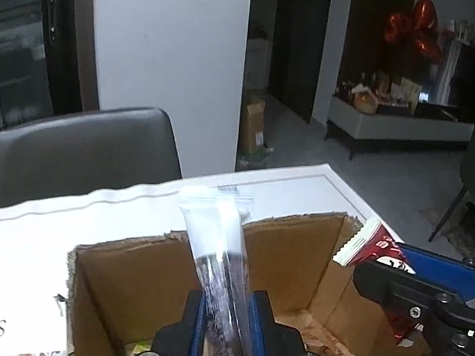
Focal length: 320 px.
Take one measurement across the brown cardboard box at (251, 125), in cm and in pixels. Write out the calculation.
Physical span: about 30.8 cm
Opposite edges: (251, 154), (252, 91)
Span in pixels = sqrt((252 - 251)^2 + (154 - 91)^2) = 63 px
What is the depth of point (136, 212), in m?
0.49
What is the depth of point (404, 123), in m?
2.17
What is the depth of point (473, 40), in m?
2.12
